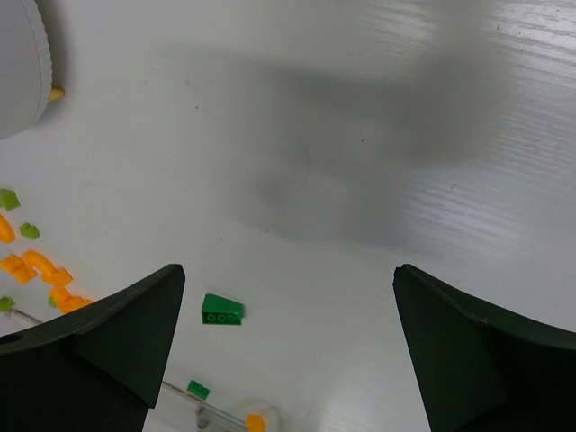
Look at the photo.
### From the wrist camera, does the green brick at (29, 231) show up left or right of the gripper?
left

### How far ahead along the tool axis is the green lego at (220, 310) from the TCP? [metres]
approximately 0.050 metres

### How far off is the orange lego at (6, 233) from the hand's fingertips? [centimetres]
approximately 35.8 centimetres

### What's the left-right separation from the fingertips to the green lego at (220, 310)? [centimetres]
left by 5.5 centimetres

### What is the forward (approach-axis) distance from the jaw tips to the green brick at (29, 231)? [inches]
approximately 5.4 inches

